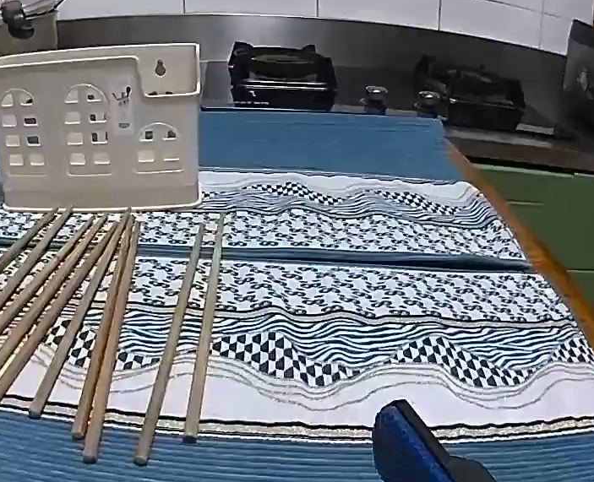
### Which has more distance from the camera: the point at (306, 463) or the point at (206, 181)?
the point at (206, 181)

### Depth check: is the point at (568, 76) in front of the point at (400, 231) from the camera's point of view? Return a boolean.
false

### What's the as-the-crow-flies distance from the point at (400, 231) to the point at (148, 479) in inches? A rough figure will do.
12 in

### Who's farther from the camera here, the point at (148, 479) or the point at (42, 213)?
the point at (42, 213)

